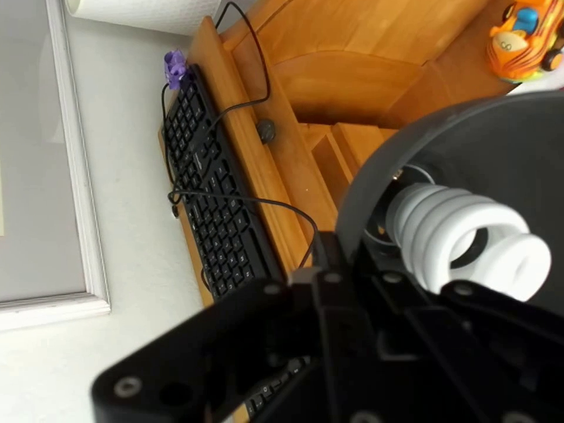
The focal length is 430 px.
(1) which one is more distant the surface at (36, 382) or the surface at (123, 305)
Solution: surface at (123, 305)
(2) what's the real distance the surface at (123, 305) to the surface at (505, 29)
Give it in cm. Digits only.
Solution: 65.4
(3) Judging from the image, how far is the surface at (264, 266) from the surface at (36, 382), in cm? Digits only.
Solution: 31.1
